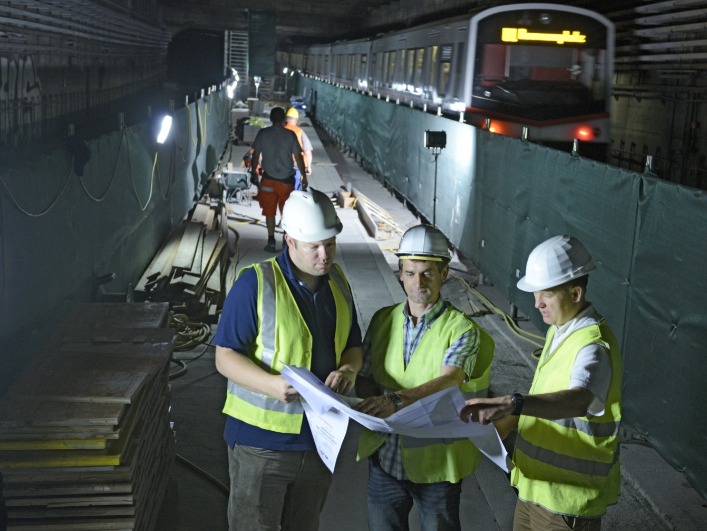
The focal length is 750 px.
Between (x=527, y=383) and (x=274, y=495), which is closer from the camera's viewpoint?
(x=274, y=495)

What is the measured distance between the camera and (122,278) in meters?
8.00

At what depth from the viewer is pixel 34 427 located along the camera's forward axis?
3402 millimetres

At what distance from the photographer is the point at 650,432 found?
5266 mm

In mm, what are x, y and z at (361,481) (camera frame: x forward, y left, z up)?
(5008, -53, -1438)

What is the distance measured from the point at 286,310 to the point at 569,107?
42.5 feet

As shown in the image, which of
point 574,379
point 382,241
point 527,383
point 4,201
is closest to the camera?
point 574,379

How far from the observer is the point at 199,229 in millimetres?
10663

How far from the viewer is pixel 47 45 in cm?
1551

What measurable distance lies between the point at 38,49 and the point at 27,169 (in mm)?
10912

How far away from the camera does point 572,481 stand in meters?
2.97

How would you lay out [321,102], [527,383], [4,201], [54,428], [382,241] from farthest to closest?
[321,102] > [382,241] > [527,383] > [4,201] > [54,428]

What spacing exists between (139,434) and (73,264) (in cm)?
263

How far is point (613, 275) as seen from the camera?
19.5 ft

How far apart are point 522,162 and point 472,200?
84.1 inches

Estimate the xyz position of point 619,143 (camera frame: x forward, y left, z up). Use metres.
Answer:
(22.02, -7.80, 3.58)

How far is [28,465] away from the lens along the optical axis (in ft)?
11.2

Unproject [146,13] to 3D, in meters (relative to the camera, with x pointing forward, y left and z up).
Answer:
(33.84, 9.33, 11.34)

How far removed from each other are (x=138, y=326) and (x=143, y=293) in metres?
4.17

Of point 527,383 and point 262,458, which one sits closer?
point 262,458

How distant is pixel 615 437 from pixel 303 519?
4.59 feet

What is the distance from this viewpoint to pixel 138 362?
4.04m

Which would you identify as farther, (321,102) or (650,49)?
(321,102)
